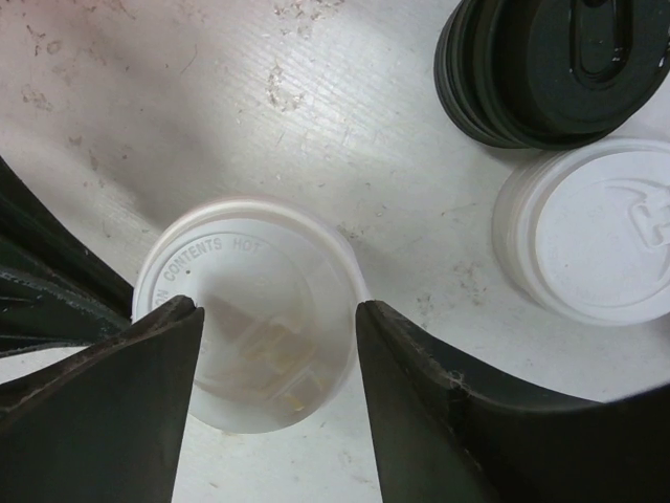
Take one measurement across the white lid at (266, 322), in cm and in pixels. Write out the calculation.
True size ≈ 7.8 cm
Edge pixels: (196, 209), (318, 407)
Size in pixels = sqrt((318 - 196)^2 + (407 - 209)^2) = 233 px
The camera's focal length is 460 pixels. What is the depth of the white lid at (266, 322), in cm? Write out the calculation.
Distance from the camera = focal length * true size / size in pixels = 460 * 7.8 / 233 = 15.4 cm
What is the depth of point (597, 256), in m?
0.206
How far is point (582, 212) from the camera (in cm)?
20.4
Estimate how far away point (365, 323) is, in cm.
13.4
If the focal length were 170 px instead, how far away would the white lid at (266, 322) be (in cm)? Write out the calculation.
Distance from the camera = focal length * true size / size in pixels = 170 * 7.8 / 233 = 5.7 cm
